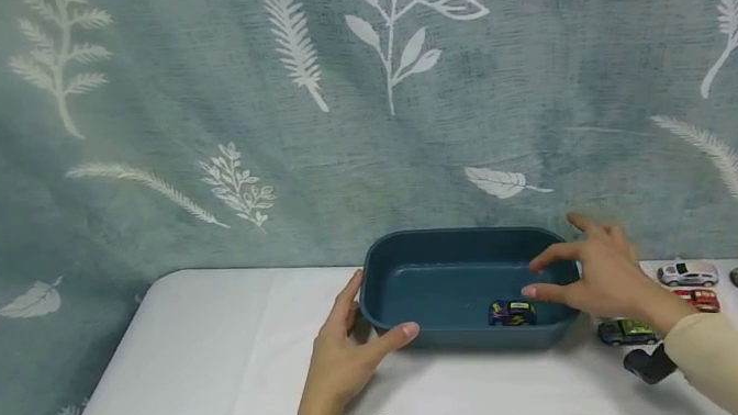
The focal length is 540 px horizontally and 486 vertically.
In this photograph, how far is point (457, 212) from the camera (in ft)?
2.137

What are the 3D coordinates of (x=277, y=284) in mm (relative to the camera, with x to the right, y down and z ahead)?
(-121, 115, 732)

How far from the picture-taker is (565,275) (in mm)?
630

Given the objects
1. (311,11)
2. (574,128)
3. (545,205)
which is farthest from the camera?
(545,205)

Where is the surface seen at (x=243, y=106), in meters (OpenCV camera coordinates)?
(-0.122, -0.110, 0.551)

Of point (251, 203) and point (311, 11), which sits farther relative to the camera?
point (251, 203)

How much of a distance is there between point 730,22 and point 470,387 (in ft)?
1.462

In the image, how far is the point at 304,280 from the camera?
0.732 m

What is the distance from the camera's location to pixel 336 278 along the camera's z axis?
73.0 centimetres

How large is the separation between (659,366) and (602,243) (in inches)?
5.45

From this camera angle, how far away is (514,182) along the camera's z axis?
599 mm

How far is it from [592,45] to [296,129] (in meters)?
0.295

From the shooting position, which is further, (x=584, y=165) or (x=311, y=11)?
(x=584, y=165)

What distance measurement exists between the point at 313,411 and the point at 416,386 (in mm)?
125

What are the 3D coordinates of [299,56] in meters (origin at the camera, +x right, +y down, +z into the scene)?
(-0.062, -0.153, 0.512)

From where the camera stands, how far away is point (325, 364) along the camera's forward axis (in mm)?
540

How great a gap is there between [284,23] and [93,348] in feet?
1.573

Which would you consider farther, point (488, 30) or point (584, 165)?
point (584, 165)

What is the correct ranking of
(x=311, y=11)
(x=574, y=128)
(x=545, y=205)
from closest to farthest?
(x=311, y=11) < (x=574, y=128) < (x=545, y=205)

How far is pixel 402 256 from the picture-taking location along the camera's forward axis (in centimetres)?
72.0

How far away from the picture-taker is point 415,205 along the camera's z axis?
65.6 cm

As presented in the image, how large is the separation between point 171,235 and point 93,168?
0.478 ft

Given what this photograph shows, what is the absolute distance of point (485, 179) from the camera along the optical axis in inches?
23.28
